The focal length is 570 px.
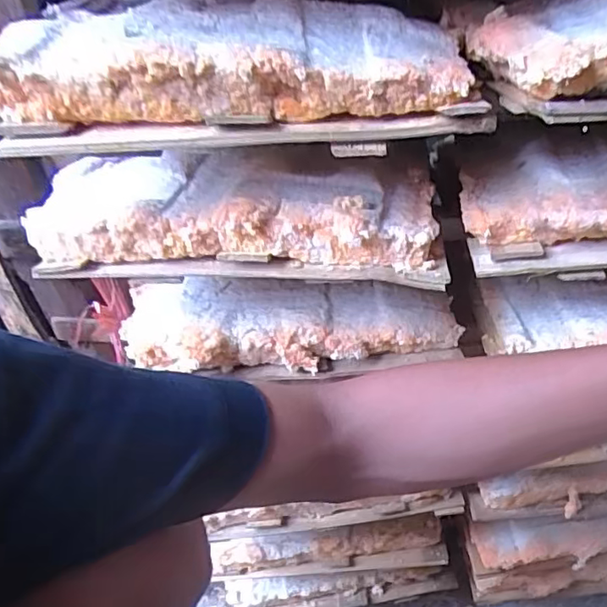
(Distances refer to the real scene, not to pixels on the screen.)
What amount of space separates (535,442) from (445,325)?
0.496 feet

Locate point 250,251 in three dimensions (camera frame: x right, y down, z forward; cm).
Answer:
(-2.5, -2.5, 33.6)

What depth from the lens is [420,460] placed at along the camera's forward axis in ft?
0.889

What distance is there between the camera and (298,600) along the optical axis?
553 mm

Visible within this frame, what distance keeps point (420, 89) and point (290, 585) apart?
0.473m

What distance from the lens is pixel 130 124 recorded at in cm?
29.9

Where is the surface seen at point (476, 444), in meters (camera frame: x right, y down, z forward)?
(0.084, 0.069, 0.262)

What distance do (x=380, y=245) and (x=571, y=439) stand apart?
0.479ft

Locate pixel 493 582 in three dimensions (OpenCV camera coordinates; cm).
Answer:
(18.8, 28.1, 51.8)

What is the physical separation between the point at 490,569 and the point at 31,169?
1.530 feet

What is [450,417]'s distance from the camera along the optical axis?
0.871 feet

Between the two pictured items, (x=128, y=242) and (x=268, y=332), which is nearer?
(x=128, y=242)

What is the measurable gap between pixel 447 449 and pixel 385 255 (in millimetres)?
117

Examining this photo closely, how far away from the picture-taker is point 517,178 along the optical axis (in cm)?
35.1

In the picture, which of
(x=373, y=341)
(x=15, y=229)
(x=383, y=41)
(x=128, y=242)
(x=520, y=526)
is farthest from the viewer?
(x=520, y=526)

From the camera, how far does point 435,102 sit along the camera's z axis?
285 millimetres

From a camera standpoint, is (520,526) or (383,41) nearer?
(383,41)

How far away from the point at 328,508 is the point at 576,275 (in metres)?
0.276

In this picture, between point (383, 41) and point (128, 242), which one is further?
point (128, 242)

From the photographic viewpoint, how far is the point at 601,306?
1.239 ft

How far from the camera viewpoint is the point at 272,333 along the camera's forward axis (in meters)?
0.388

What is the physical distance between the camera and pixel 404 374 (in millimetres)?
287

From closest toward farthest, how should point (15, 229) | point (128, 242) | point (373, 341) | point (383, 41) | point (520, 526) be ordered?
point (383, 41), point (128, 242), point (373, 341), point (15, 229), point (520, 526)
